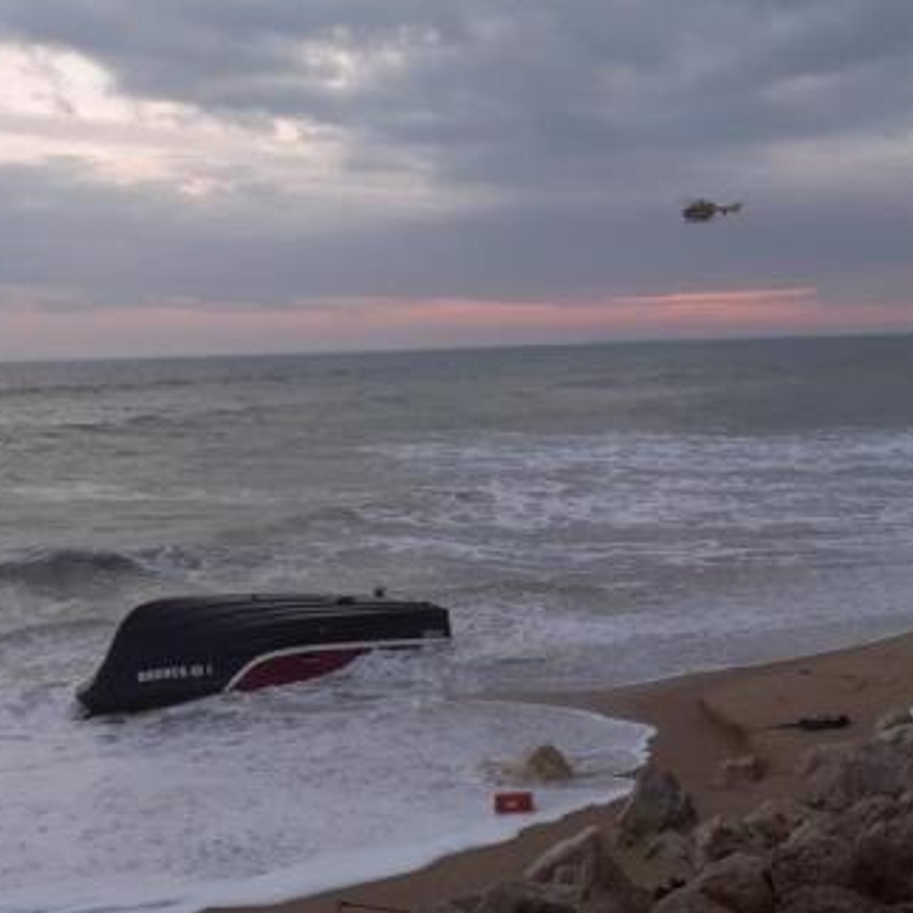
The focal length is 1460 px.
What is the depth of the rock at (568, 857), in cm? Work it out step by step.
Opposite edges: (528, 879), (599, 829)
Actual size ≈ 42.3 cm
Size in the image = √((599 − 528)² + (879 − 829)²) = 87 px
Depth = focal length × actual size ÷ size in the image = 1460 × 42.3 ÷ 87 = 709.9 cm
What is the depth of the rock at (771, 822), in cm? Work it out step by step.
Opposite edges: (740, 822), (802, 822)
Actual size ≈ 29.5 cm
Size in the image = 802 − 740 = 62 px
Depth = focal length × actual size ÷ size in the image = 1460 × 29.5 ÷ 62 = 694.7 cm
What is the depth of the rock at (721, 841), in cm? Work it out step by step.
Opposite edges: (693, 859), (758, 835)
Actual size ≈ 31.8 cm
Size in the image = √((758 − 693)² + (859 − 835)²) = 69 px
Depth = focal length × actual size ÷ size in the image = 1460 × 31.8 ÷ 69 = 672.9 cm
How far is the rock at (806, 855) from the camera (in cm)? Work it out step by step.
Opposite edges: (772, 855), (851, 855)
Actual size ≈ 30.0 cm
Size in the image = 851 − 772 = 79 px
Depth = focal length × actual size ÷ size in the image = 1460 × 30.0 ÷ 79 = 554.4 cm
